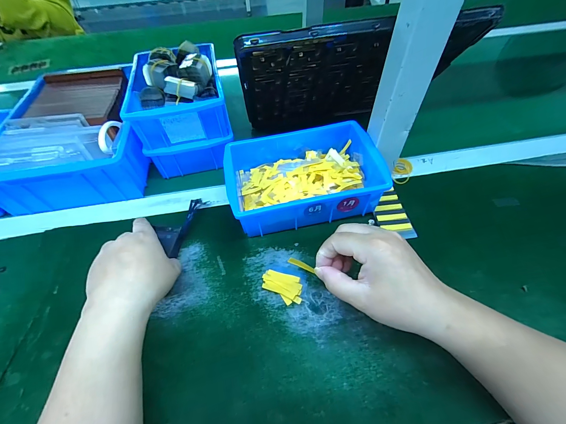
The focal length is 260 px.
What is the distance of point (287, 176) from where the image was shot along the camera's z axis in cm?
37.7

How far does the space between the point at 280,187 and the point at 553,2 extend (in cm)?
150.8

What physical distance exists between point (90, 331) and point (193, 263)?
5.75 inches

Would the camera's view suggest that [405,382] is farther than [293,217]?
No

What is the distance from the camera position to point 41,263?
1.120 ft

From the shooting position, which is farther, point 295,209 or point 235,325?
point 295,209

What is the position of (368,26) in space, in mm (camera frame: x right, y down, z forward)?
(89, -192, 273)

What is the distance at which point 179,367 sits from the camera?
0.27m

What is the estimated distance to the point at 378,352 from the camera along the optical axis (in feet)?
0.88

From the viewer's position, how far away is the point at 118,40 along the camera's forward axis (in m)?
0.82

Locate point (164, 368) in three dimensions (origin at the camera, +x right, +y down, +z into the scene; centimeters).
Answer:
(-12.0, 15.8, 26.7)

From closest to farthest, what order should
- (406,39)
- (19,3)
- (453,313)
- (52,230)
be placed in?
(453,313) < (406,39) < (52,230) < (19,3)

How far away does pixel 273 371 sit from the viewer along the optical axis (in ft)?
0.85

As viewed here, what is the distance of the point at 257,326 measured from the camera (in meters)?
0.29

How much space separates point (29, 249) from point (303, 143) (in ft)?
1.35

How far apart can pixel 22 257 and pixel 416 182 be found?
56.2 centimetres

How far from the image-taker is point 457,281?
0.32 meters

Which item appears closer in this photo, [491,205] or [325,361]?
[325,361]

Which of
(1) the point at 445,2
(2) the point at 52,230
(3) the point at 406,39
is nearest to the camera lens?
(1) the point at 445,2

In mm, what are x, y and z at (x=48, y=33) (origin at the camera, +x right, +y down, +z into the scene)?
(-844, -643, 947)

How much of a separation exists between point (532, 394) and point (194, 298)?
31.0 cm

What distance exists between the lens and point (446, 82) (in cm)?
165.2

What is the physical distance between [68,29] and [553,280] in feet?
5.06
